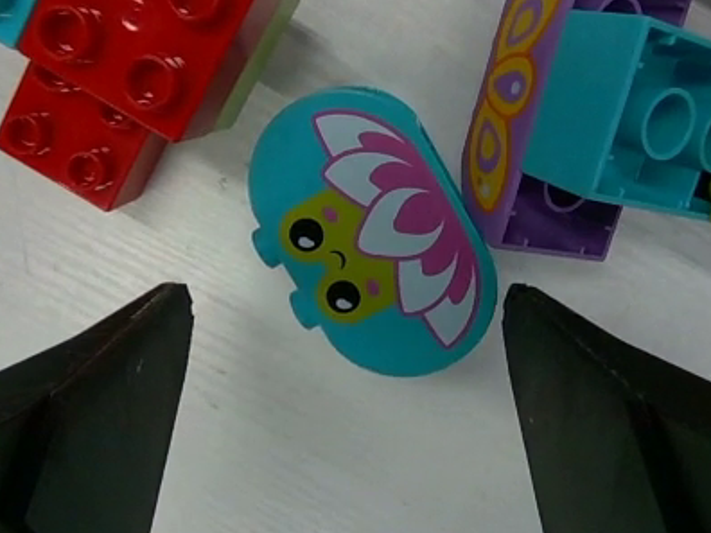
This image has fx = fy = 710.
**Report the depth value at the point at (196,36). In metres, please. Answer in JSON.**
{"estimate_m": 0.110}

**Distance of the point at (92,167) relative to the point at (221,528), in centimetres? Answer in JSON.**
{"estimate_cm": 10.7}

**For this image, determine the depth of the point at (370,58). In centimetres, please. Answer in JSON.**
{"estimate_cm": 16.4}

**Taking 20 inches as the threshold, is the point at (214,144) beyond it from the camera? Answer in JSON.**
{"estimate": false}

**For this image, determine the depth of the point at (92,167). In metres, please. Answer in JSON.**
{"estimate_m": 0.157}

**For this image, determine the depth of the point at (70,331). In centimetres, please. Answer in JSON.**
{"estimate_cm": 18.8}

